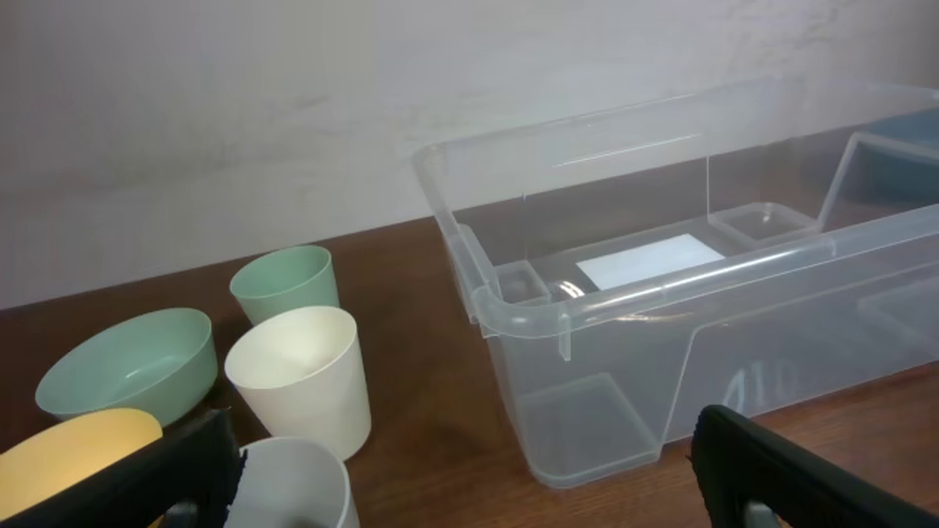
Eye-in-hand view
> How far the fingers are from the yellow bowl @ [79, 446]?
33.5 centimetres.
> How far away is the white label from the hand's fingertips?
41.3 centimetres.
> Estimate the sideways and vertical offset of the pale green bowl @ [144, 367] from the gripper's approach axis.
28.7 centimetres left, then 19.1 centimetres down.
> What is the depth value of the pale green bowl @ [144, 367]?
41.5 centimetres.
